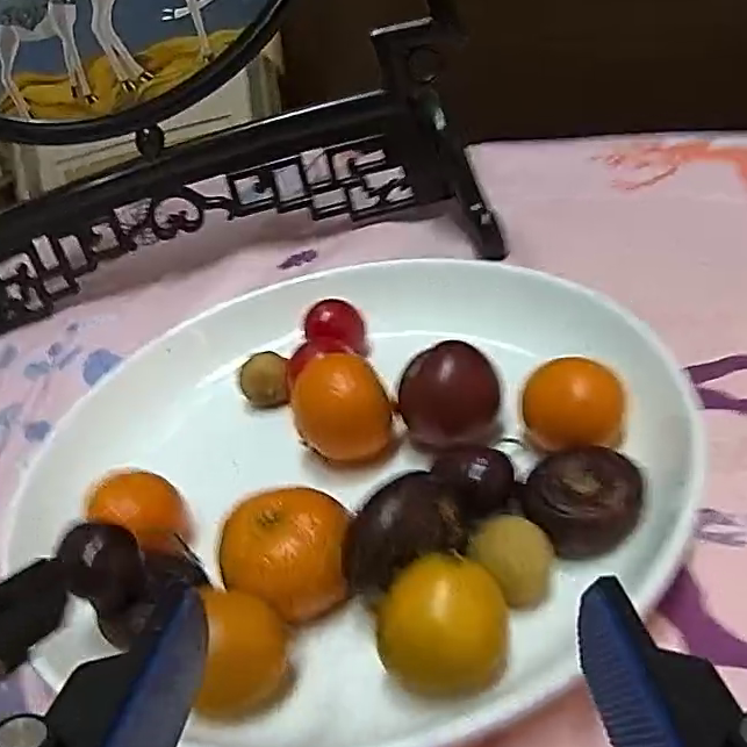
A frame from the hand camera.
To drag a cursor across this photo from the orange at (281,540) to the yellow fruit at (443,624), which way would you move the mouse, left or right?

right

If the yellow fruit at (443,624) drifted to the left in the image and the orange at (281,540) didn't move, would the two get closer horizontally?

yes

